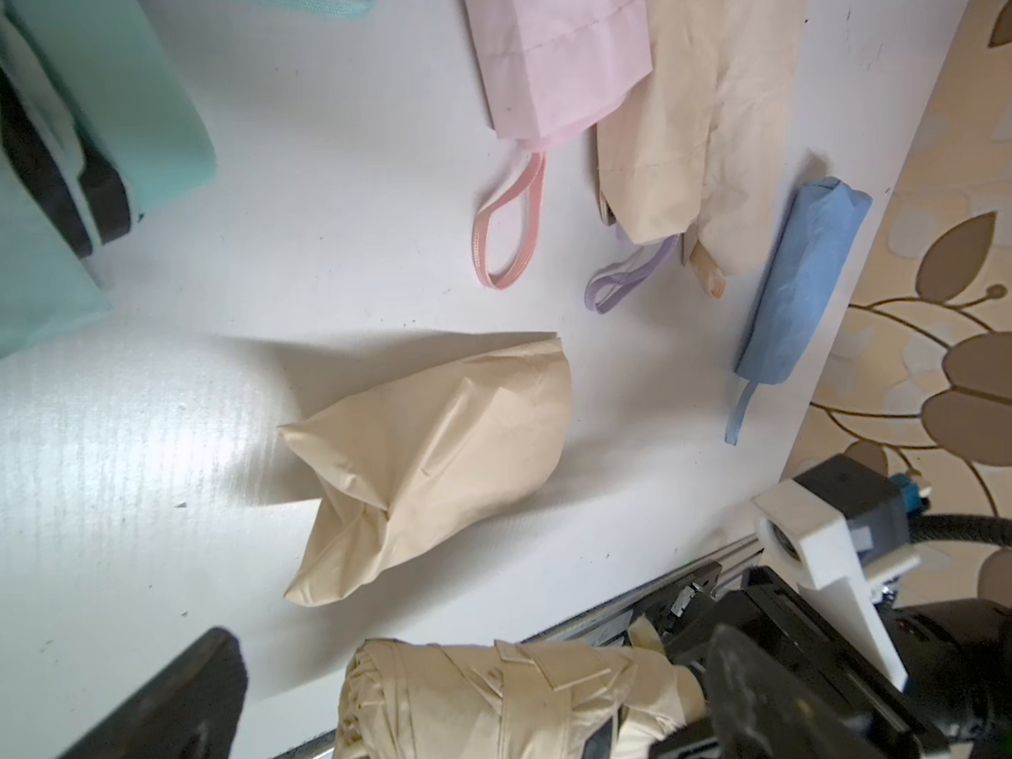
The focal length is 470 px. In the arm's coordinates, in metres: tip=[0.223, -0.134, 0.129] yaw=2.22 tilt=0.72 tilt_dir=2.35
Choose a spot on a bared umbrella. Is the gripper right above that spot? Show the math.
Bared umbrella: pixel (503, 719)
Spot straight below the gripper: (278, 442)
Offset right in the picture ≈ 0.045 m
Offset up in the picture ≈ -0.101 m
Picture right, in the arm's axes = (cos(yaw), sin(yaw)) = (cos(2.22), sin(2.22)) = (-0.605, 0.797)
Picture up, in the arm's axes = (-sin(yaw), cos(yaw)) = (-0.797, -0.605)
Move = offset right × picture right + offset up × picture up = 0.045 × (-0.605, 0.797) + (-0.101) × (-0.797, -0.605) = (0.053, 0.097) m
Target = tip + move = (0.223, -0.134) + (0.053, 0.097) = (0.276, -0.037) m
Distance to move = √(0.053² + 0.097²) = 0.111 m
Lined up (within 0.02 m)? 0.111 ≥ 0.02, so no
